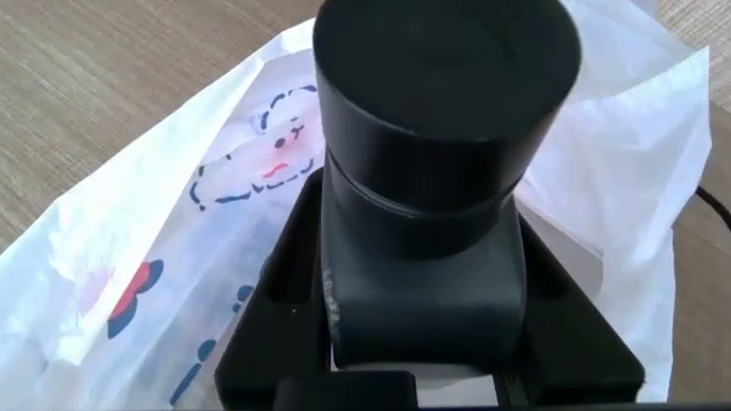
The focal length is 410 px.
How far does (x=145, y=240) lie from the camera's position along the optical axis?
0.115m

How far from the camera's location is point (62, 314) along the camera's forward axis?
0.107 meters

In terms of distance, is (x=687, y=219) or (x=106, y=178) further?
(x=687, y=219)

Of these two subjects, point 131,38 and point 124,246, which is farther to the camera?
point 131,38

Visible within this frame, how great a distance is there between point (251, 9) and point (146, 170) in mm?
139

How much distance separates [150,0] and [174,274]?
0.528 ft

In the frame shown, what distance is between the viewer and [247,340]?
7.4 cm

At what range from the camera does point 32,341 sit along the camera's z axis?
10.3 cm

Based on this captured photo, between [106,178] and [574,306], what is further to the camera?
[106,178]

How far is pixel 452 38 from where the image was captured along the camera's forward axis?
5.1cm

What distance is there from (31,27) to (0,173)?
0.258ft

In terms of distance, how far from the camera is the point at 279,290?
0.277 feet

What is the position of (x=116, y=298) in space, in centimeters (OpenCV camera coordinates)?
(-7.2, 2.7, 11.4)

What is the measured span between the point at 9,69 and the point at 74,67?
0.095 feet

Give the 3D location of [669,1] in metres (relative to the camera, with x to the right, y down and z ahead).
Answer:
(0.179, -0.120, 0.233)

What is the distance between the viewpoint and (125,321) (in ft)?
0.396

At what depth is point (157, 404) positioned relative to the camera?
139 millimetres
